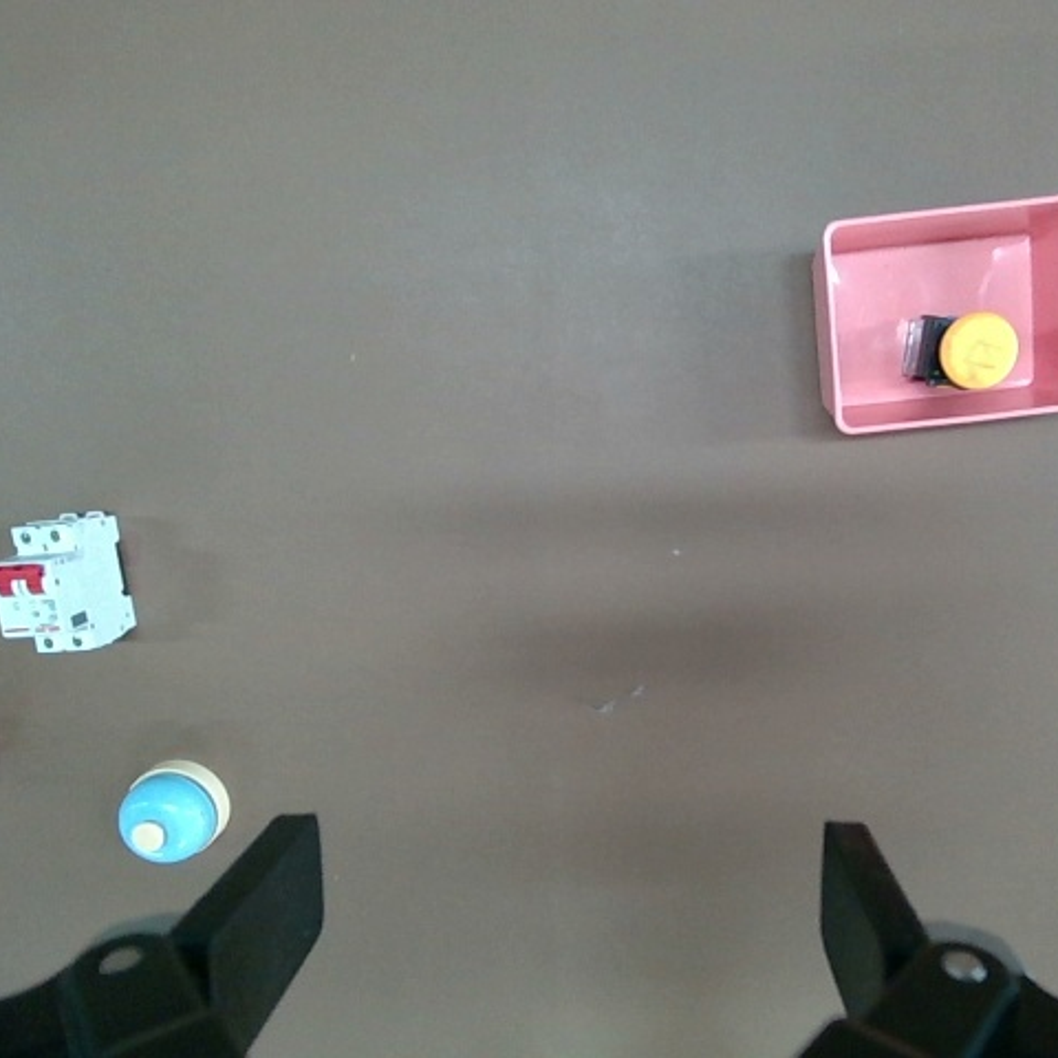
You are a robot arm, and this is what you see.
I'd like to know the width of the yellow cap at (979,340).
1.5 inches.
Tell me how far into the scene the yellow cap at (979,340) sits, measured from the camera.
16.9 inches.
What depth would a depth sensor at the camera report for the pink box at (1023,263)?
19.6 inches.
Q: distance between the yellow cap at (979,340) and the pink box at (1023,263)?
4.3 inches.
